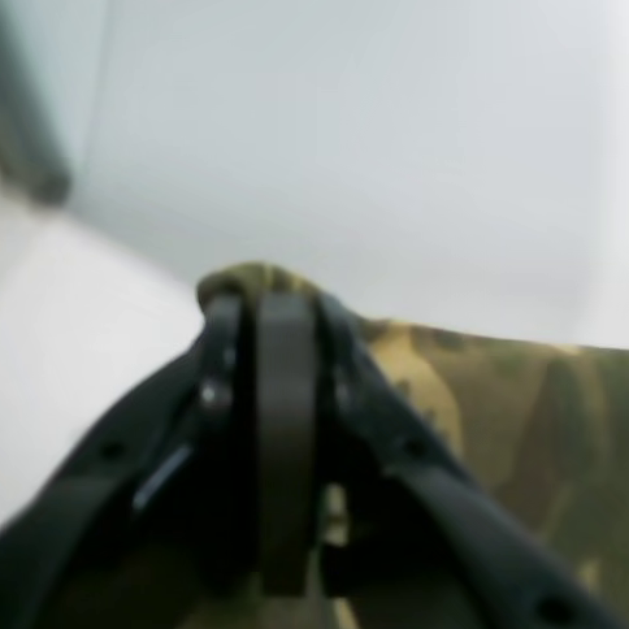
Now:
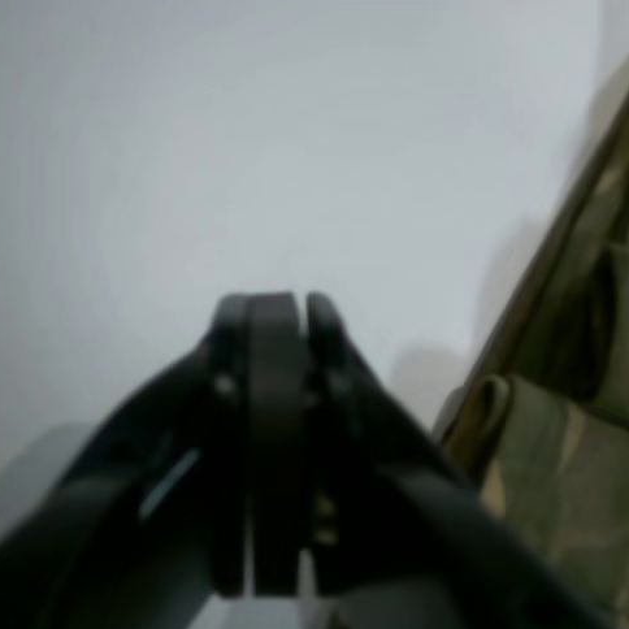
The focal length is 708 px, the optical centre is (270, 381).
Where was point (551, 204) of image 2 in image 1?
out of view
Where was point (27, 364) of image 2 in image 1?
out of view
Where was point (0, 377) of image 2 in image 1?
out of view
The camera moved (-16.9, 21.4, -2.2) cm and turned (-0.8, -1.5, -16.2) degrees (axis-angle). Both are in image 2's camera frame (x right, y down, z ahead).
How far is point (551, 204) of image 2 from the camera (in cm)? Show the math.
Same point in image 1: out of view, so can't triangulate
Depth ≈ 20.6 cm
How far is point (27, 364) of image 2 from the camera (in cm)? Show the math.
Same point in image 1: out of view, so can't triangulate
Depth ≈ 19.4 cm
